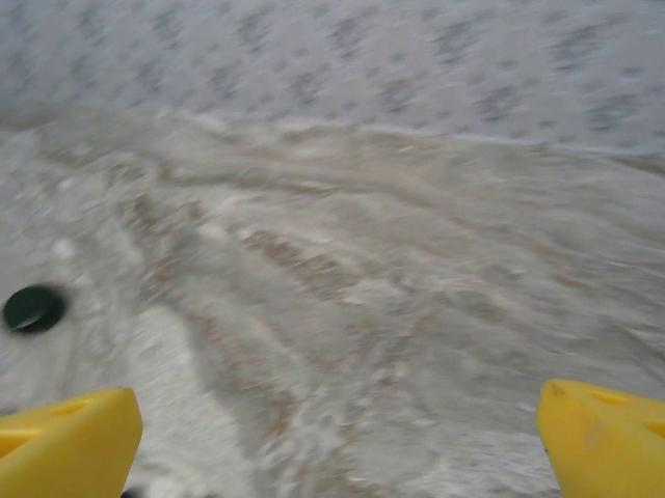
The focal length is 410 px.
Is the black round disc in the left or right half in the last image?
Left.

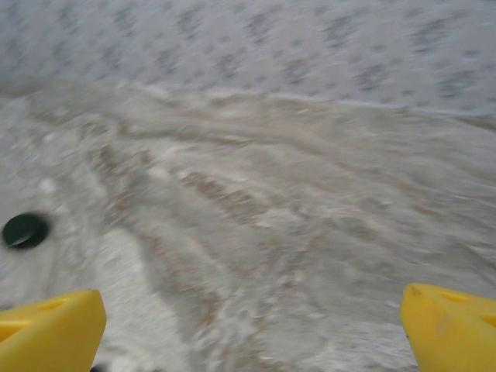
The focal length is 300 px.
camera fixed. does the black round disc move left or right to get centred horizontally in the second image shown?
Right.

